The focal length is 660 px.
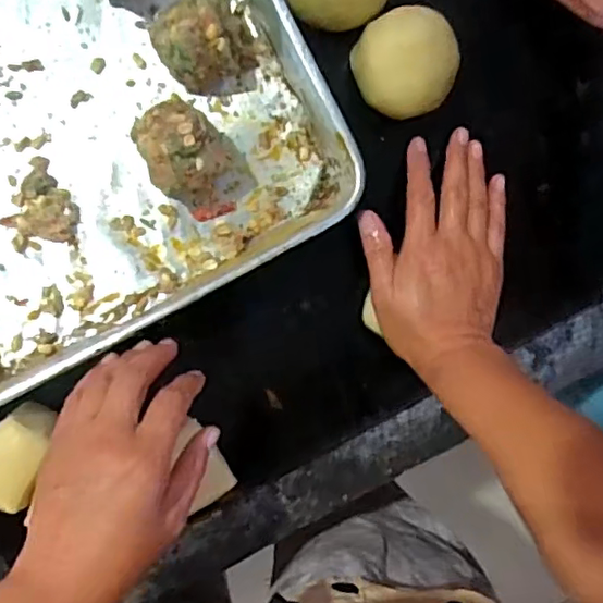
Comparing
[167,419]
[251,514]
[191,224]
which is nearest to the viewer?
[167,419]

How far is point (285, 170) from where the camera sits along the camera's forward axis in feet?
1.55

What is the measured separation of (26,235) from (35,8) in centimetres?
15.5

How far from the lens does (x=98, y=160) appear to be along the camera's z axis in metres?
0.46

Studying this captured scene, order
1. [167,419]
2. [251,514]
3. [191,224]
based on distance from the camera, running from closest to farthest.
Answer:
1. [167,419]
2. [191,224]
3. [251,514]

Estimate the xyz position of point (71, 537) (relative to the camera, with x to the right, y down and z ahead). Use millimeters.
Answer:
(-119, 121, 341)

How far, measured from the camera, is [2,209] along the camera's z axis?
1.462 feet

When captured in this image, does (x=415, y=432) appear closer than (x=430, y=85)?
No

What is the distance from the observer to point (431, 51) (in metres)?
0.44

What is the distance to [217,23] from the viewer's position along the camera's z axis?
41.0 cm

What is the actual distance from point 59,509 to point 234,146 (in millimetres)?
261

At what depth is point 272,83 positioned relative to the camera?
46.8 centimetres

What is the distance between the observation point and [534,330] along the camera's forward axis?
0.54m

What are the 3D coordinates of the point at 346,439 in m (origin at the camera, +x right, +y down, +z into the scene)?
(0.035, 0.108, 0.518)

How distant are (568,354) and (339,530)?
0.837 feet

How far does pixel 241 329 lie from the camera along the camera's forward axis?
49.9 cm

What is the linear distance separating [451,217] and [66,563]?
326 mm

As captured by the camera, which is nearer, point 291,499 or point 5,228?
point 5,228

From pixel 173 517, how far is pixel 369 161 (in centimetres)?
28.6

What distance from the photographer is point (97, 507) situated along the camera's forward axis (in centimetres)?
34.2

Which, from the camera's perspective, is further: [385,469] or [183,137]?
[385,469]

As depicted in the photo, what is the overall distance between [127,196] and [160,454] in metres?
0.19

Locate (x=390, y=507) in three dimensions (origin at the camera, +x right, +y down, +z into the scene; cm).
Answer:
(9.2, 21.4, 69.0)
